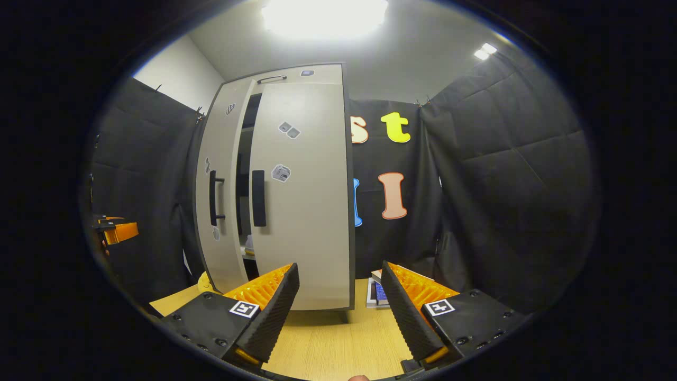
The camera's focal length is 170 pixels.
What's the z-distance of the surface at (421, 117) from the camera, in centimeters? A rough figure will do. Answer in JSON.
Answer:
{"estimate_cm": 101}
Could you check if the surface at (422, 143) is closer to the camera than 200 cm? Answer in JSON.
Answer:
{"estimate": true}
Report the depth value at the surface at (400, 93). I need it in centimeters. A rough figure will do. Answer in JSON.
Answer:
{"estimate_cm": 105}
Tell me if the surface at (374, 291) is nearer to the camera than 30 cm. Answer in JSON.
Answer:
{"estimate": false}
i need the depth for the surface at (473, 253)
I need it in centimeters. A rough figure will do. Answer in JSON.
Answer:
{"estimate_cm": 62}
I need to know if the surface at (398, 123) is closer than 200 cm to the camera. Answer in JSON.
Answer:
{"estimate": true}
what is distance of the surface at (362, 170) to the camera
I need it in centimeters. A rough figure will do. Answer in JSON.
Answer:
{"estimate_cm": 97}
